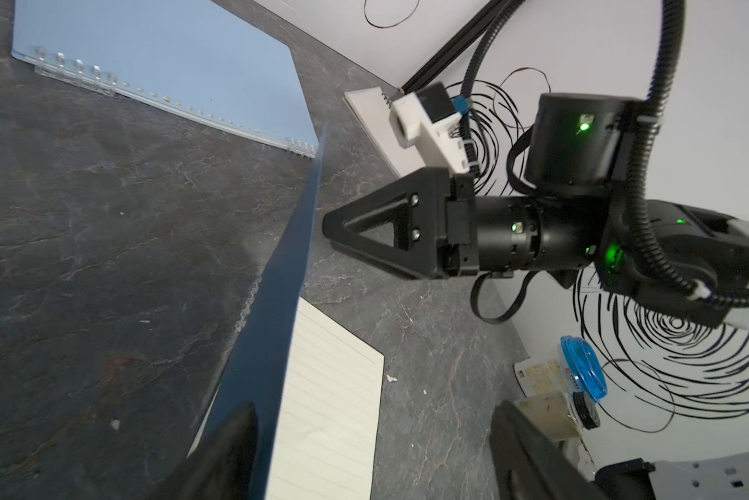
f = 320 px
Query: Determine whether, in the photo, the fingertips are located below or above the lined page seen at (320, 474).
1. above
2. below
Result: 1
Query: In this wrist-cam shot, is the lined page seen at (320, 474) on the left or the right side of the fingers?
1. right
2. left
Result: 2
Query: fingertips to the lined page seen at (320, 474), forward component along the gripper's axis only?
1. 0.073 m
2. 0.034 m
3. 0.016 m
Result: 1
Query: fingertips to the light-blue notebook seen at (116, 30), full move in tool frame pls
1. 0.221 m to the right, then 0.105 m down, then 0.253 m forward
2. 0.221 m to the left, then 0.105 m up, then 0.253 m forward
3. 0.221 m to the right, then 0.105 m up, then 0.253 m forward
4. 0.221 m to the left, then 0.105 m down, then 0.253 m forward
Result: 2
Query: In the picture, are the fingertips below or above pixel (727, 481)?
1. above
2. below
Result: 1
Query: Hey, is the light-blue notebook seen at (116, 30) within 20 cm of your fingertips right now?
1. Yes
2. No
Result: 2
